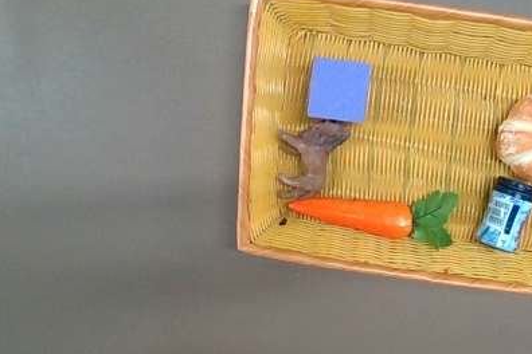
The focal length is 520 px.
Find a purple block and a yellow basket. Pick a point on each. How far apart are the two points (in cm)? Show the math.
Purple block: pixel (337, 82), depth ≈ 53.4 cm
Yellow basket: pixel (452, 69), depth ≈ 58.9 cm
Gap in the image plane ≈ 13.2 cm
Depth gap = 58.9 − 53.4 = 5.5 cm
Distance = √(gap in the image plane² + depth gap²) = √(13.2² + 5.5²) = 14.3 cm
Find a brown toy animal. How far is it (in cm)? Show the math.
Position in the image: (317, 142)
Edges: (314, 125), (314, 196)
Apparent size = 196 − 125 = 71 px
Real size ≈ 8.1 cm
Distance from the camera = focal length × real size ÷ apparent size = 520 × 8.1 ÷ 71 = 59.3 cm
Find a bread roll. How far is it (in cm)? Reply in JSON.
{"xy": [525, 133], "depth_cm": 56.1}
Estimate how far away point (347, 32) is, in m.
0.57
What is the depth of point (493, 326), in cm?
64.3
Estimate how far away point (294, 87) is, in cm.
59.2
